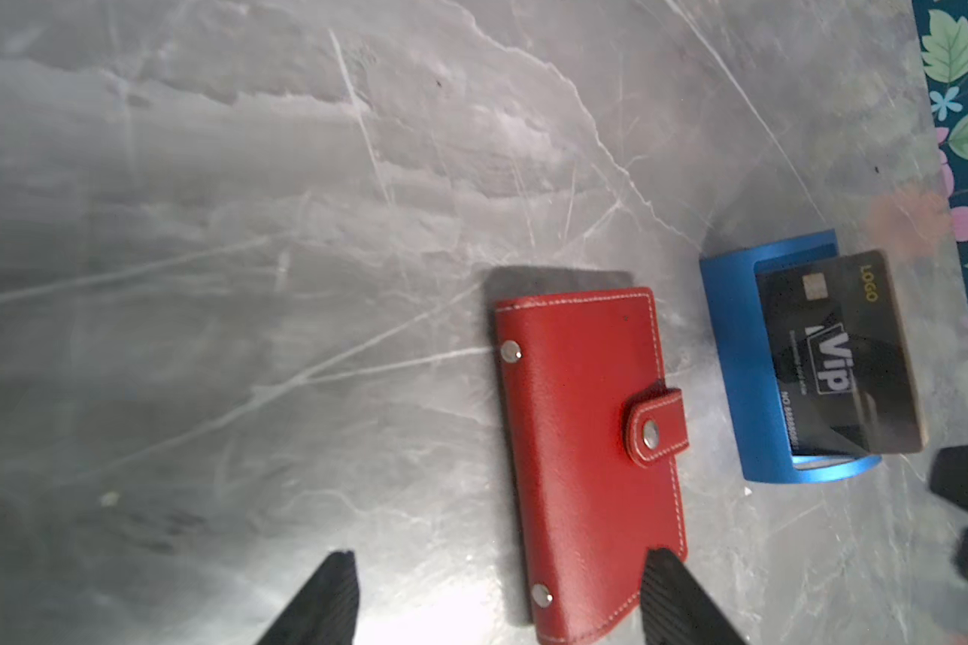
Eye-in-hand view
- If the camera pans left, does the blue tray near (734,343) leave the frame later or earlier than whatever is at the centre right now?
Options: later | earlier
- earlier
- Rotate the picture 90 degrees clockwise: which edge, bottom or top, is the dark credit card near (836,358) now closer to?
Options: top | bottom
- bottom
